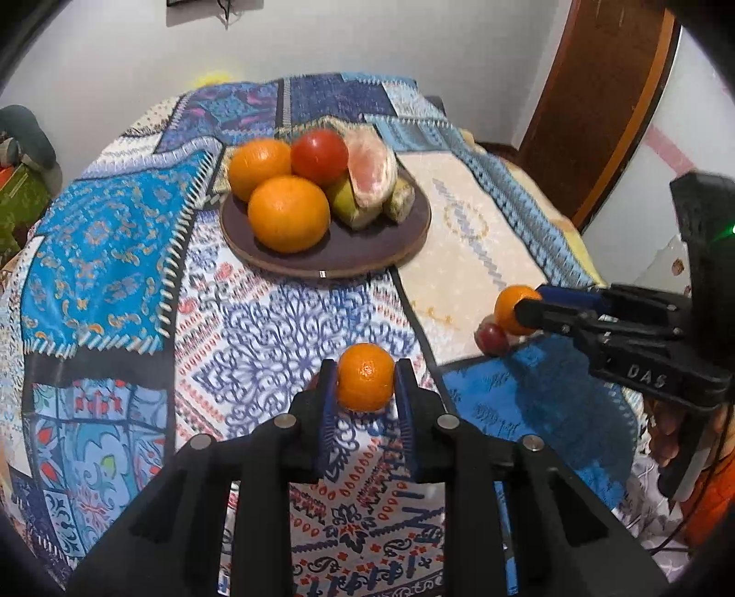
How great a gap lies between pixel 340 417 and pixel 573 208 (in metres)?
2.098

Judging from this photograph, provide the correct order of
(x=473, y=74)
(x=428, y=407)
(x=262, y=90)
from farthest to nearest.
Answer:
(x=473, y=74) > (x=262, y=90) > (x=428, y=407)

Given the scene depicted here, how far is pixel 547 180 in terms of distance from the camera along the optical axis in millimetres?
1658

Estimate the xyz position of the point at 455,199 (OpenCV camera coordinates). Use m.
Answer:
(0.101, -0.113, 0.304)

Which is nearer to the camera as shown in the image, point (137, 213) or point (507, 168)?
point (137, 213)

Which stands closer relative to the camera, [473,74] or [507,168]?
[507,168]

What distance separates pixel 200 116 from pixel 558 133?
7.031 feet

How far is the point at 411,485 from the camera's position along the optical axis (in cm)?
12.7

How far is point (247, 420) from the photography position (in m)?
0.143

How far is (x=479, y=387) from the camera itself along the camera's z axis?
17.2 centimetres

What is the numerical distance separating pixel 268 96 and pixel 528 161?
6.838 feet

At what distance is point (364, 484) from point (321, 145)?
23.2 centimetres

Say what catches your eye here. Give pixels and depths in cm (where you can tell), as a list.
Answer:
- blue patchwork cloth (110, 257)
- pink grapefruit wedge (372, 168): 21.9 cm
- small orange (366, 378): 12.6 cm
- small dark red fruit (493, 339): 18.2 cm
- red tomato (319, 156): 19.8 cm
- wooden door (607, 92)

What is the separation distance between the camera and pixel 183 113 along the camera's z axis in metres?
0.325

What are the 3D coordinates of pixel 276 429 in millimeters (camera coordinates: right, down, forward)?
(-27, 39, 73)

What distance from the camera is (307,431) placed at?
0.076m

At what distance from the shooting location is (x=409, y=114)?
0.454 metres

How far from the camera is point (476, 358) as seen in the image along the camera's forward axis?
18.7cm
